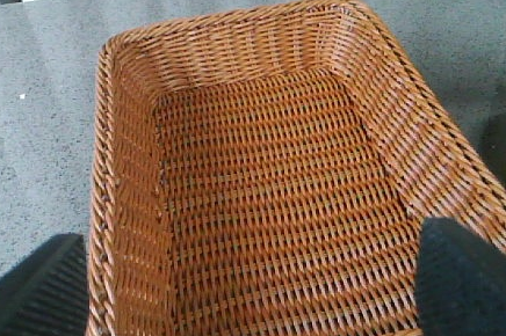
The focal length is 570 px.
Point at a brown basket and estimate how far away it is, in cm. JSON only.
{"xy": [277, 148], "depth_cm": 45.6}
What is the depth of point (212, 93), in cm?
51.5
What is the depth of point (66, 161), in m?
0.47
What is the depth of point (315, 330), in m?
0.33
